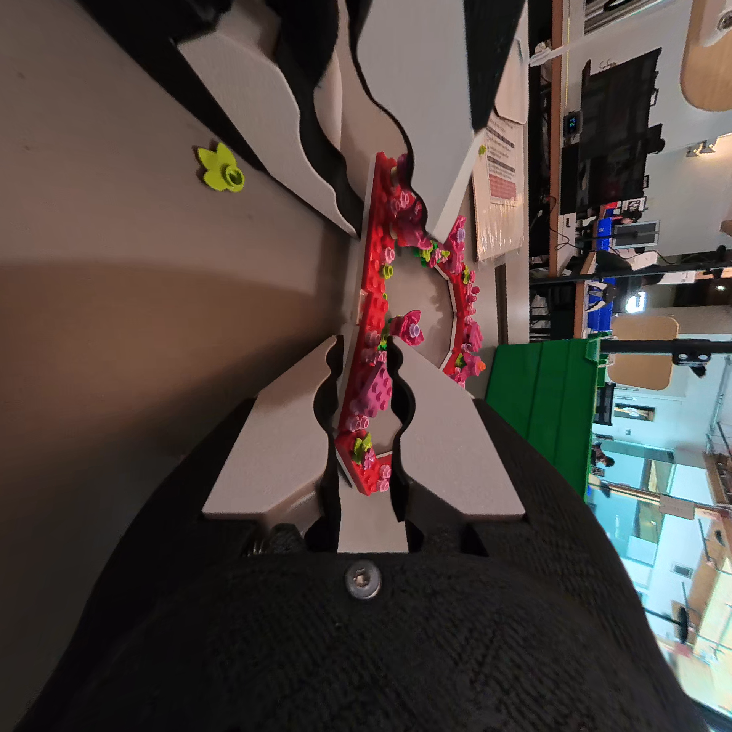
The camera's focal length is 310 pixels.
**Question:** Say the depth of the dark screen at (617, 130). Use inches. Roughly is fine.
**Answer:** 77 inches.

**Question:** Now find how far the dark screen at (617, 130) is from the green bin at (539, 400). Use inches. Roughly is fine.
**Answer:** 105 inches.

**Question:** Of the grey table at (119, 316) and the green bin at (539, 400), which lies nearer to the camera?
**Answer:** The grey table.

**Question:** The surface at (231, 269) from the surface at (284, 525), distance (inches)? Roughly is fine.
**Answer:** 4 inches.

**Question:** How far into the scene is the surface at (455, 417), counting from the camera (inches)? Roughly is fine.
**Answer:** 3 inches.

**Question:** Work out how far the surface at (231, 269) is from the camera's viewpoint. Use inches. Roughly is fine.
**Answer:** 4 inches.

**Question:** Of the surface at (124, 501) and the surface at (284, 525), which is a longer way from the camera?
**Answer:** The surface at (124, 501).

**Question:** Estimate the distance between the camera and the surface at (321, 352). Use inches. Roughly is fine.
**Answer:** 5 inches.

